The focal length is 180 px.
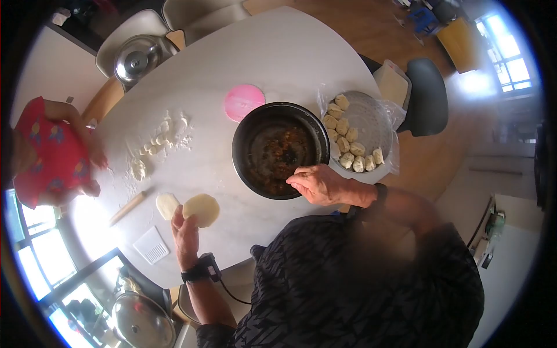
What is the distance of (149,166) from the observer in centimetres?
51.9

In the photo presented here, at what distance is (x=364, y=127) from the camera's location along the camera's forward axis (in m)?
0.563

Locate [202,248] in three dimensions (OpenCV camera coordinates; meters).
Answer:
(-0.268, 0.289, 0.544)

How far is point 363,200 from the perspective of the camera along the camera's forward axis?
0.333 m

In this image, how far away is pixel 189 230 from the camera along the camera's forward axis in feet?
1.140

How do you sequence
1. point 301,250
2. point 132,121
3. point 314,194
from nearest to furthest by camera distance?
point 301,250 → point 314,194 → point 132,121

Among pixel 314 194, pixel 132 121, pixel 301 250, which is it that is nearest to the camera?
pixel 301 250

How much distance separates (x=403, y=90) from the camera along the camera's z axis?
79.2 centimetres

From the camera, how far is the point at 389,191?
331 mm

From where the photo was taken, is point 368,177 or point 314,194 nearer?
point 314,194

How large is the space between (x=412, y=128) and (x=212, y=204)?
1018 millimetres

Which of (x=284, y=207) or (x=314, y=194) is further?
(x=284, y=207)

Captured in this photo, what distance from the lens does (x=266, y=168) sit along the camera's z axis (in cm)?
55.6

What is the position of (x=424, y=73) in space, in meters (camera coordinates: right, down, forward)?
(0.879, -0.562, 0.678)

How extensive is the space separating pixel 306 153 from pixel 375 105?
33.0cm

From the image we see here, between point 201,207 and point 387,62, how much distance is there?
46.27 inches

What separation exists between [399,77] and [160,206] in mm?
1352

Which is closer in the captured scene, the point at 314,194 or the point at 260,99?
the point at 314,194

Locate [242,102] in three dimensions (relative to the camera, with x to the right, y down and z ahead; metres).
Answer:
(-0.114, -0.208, 0.541)

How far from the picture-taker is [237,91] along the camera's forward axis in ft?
1.760

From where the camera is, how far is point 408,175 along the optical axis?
168.1 cm

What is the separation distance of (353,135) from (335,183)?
28.3 cm

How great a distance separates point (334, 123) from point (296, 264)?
438 millimetres
